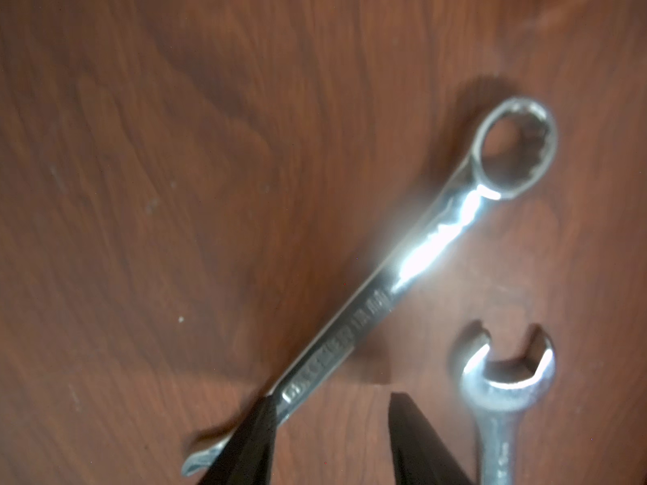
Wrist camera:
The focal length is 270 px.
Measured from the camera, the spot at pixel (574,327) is 0.091 meters away.
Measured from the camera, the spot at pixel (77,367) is 0.107 meters away.
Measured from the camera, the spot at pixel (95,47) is 0.071 meters away.
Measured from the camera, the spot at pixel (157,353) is 0.103 meters away.
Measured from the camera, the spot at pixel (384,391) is 0.104 meters away.
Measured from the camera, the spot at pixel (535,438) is 0.110 meters away.
